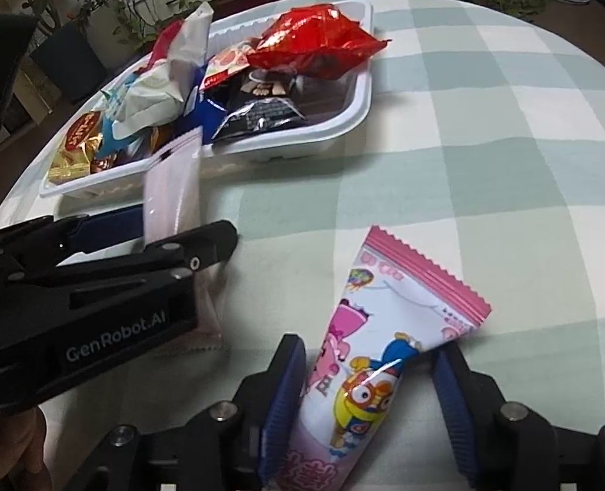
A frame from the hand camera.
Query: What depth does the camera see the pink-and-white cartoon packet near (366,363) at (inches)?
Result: about 3.9 in
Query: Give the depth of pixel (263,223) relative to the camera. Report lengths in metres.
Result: about 0.178 m
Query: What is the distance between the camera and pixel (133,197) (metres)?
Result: about 0.227 m
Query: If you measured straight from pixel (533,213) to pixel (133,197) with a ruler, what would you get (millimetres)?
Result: about 236 mm
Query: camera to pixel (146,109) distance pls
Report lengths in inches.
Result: about 7.7 in
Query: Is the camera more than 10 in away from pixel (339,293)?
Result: no
